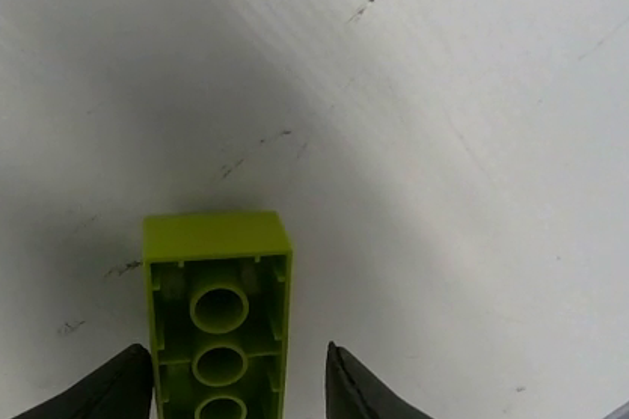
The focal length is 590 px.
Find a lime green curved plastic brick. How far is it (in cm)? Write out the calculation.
Position in the image: (216, 267)
Endpoints: (151, 341), (288, 334)
Size in the image = √((288 - 151)² + (341 - 334)²) = 137 px
True size ≈ 3.0 cm
Distance = focal length × true size / size in the image = 590 × 3.0 / 137 = 12.9 cm
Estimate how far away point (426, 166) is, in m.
0.147
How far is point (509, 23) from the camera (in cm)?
13.1
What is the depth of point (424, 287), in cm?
16.7
